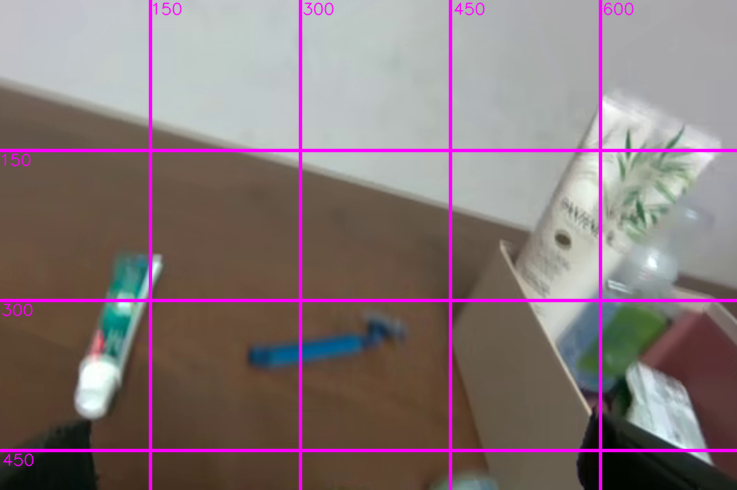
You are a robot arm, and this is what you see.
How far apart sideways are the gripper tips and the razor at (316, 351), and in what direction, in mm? Left 7 mm
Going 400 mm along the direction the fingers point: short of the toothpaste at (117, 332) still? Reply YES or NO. NO
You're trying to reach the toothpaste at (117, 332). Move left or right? Left
